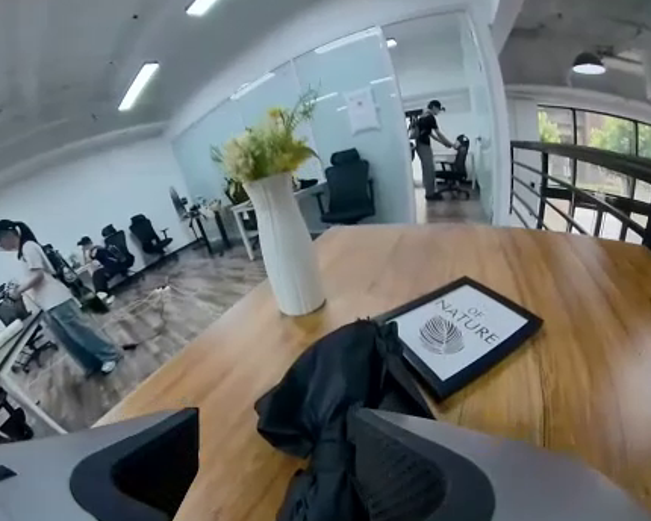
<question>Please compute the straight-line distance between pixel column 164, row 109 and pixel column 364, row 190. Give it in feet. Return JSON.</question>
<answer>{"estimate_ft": 14}</answer>
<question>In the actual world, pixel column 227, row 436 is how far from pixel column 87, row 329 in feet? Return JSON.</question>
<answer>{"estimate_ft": 7}</answer>
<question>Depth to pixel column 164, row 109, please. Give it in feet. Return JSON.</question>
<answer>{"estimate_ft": 12}</answer>
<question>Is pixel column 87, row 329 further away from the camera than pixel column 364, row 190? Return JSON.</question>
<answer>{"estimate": false}</answer>
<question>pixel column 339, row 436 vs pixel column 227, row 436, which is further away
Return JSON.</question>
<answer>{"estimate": "pixel column 227, row 436"}</answer>
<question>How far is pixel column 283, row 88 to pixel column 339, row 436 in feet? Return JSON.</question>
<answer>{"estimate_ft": 12}</answer>
